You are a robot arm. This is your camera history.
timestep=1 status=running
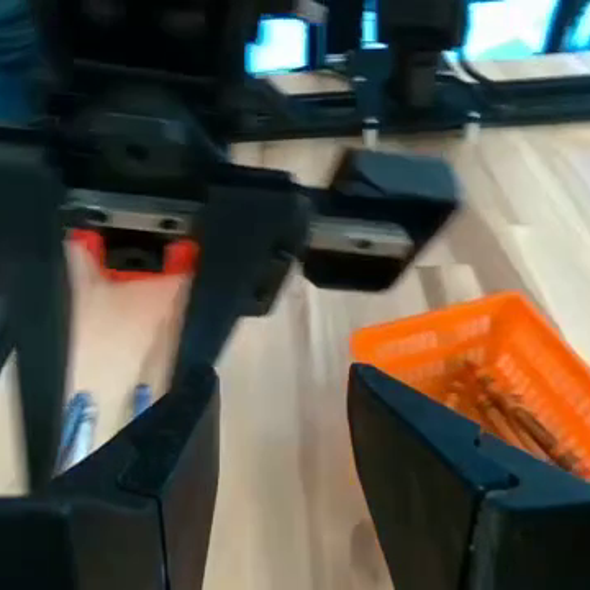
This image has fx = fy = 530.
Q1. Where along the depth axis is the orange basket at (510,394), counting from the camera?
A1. 0.324 meters

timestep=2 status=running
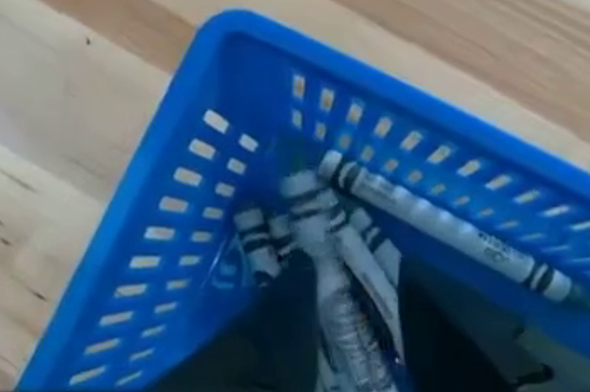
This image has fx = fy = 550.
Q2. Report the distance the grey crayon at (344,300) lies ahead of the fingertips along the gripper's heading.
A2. 0.033 meters

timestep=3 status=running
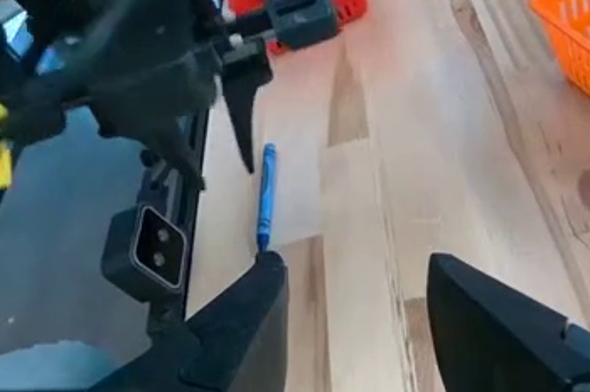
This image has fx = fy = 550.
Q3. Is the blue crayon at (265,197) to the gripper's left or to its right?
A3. left

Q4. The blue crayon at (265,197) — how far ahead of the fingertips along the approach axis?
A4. 0.247 meters

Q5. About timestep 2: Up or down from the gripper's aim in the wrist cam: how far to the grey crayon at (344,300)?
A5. down 0.027 meters

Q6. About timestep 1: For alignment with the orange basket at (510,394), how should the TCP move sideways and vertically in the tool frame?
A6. right 0.154 meters, then down 0.115 meters

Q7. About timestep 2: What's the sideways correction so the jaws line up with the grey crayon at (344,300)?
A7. left 0.002 meters

